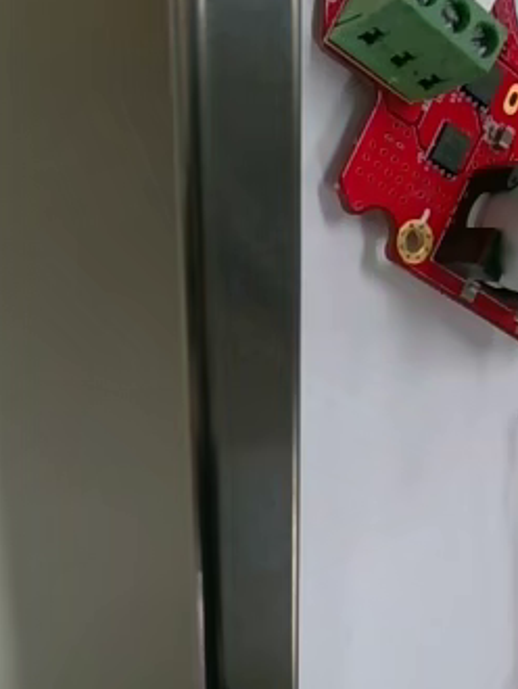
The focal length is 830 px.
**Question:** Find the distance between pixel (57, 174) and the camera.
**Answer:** 4.4 in

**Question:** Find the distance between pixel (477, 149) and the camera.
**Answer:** 5.7 in

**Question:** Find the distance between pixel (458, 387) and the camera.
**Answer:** 6.3 in

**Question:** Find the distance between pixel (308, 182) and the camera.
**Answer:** 5.2 in

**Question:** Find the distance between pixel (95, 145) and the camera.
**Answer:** 4.4 in

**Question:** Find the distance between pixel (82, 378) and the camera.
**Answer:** 4.7 in

